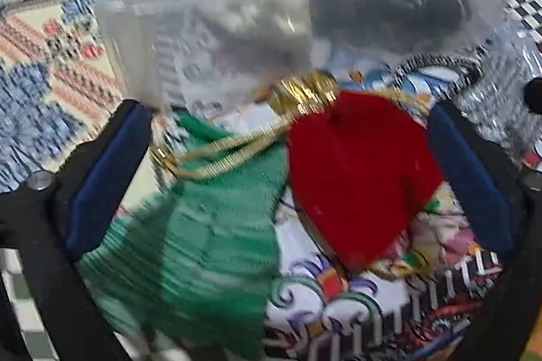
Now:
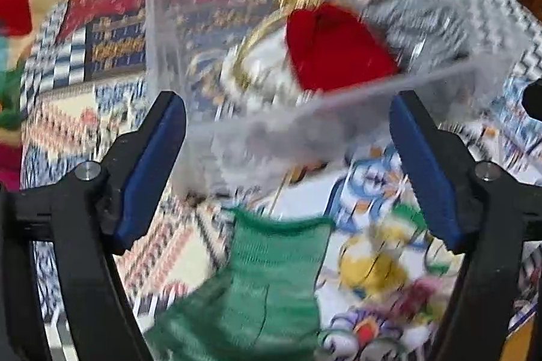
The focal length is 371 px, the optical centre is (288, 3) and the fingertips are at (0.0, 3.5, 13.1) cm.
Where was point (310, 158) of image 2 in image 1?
[279, 77]
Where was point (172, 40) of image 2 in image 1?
out of view
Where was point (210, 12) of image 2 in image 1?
out of view
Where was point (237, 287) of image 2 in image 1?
[182, 210]
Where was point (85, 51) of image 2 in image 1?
out of view
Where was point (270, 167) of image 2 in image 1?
[235, 84]
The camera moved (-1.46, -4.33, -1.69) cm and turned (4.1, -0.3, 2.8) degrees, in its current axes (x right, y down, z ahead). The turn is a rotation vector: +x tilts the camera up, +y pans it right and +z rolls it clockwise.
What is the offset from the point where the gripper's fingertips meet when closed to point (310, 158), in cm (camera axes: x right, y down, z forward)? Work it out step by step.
Match in image 1: (279, 77)
Lens distortion: too large to triangulate
Estimated depth: about 21.7 cm
Right of the camera: about 1.3 cm
Down from the camera: about 9.7 cm
From the fingertips = (right, down, depth) - fingertips = (1.3, 9.7, 21.7) - (0.0, 3.5, 13.1) = (1.3, 6.2, 8.6) cm
Is that point where the fingertips would close? no
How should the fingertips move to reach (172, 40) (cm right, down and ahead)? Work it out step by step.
Match in image 1: out of view, so can't triangulate
Estimated depth: about 29.5 cm
Right of the camera: about -9.7 cm
Down from the camera: about 3.1 cm
From the fingertips = (right, down, depth) - fingertips = (-9.7, 3.1, 29.5) - (0.0, 3.5, 13.1) = (-9.7, -0.4, 16.4) cm
Is that point where the fingertips would close? no
